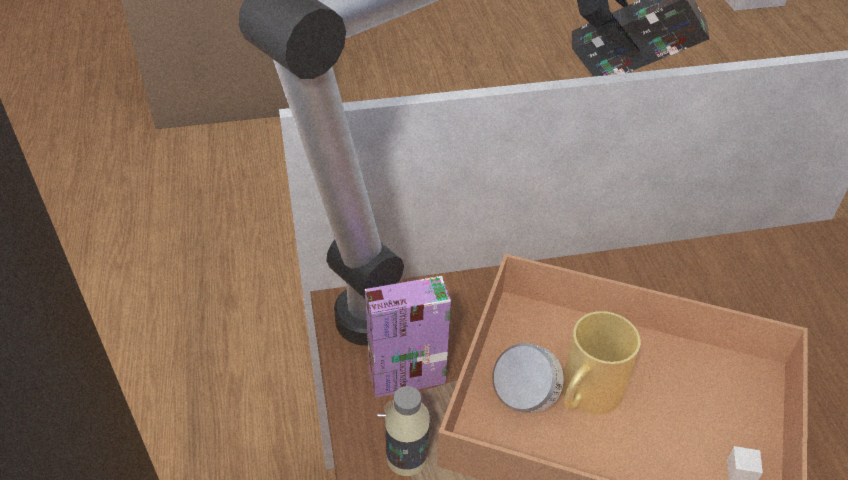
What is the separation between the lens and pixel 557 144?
4.215 ft

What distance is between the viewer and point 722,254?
125.3 centimetres

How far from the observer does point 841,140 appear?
1409 mm

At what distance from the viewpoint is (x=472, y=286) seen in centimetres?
119.8

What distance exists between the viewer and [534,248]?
1.445 m

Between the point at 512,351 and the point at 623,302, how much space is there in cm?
19.3

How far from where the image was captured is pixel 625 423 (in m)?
1.035

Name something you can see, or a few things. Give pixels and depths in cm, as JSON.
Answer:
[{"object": "block", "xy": [744, 464], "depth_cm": 96.4}, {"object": "bottle", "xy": [407, 432], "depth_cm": 91.9}]

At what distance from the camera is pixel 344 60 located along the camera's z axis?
2.971 m

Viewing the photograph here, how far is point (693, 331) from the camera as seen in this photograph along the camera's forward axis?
1119mm

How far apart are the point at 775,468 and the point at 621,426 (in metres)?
0.185

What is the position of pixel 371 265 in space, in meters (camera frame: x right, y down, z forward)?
(-0.065, 0.032, 1.021)

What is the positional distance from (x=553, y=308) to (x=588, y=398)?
0.578ft

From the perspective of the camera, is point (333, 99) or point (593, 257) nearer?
point (333, 99)

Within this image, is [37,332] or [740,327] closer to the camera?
[37,332]

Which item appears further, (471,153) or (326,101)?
(471,153)

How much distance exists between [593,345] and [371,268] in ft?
1.003

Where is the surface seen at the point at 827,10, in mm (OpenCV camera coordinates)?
(1605, -913, 3285)
